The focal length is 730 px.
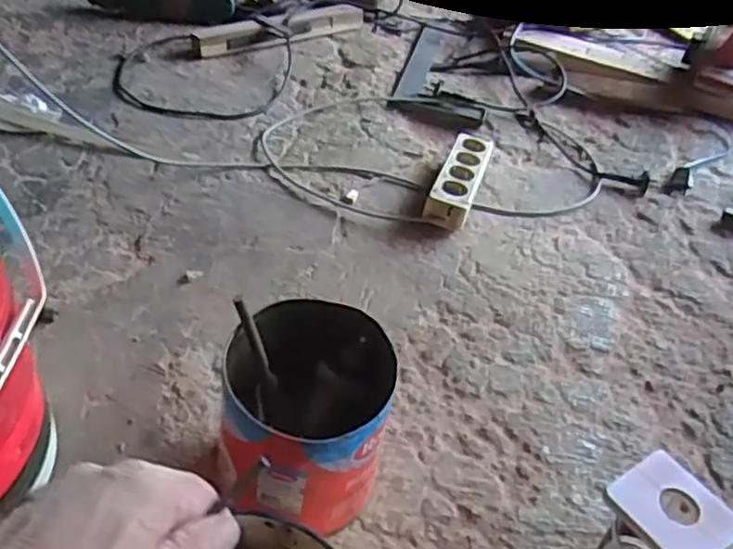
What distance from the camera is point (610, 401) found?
809 mm

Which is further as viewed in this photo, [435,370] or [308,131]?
[308,131]

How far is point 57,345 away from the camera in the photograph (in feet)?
2.559

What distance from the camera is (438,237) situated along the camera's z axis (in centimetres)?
96.3

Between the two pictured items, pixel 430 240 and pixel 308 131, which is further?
pixel 308 131

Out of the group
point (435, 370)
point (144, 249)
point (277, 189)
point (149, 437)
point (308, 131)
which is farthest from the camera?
point (308, 131)

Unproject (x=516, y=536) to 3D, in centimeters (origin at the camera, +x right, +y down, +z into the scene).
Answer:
(13.8, 24.2, 67.4)

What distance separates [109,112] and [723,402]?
921 mm

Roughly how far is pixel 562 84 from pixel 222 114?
582mm

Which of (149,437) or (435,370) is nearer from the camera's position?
(149,437)

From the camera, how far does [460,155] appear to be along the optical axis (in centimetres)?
105.1

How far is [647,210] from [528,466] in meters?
0.512

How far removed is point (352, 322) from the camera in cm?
65.6

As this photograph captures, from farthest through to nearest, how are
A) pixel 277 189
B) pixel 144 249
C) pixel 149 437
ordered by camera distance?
1. pixel 277 189
2. pixel 144 249
3. pixel 149 437

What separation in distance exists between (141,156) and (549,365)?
61.2 centimetres

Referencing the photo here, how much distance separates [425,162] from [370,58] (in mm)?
319

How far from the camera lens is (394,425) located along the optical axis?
0.752 metres

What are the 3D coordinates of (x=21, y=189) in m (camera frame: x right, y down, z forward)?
(-0.458, -0.113, 0.968)

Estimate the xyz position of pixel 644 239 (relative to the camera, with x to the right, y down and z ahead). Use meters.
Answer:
(0.391, -0.049, 1.027)

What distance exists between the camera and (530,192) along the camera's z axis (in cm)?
106.6

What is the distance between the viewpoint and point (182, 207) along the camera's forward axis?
958mm

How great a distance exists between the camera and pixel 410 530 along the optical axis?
66.9 cm

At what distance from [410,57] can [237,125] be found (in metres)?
0.393
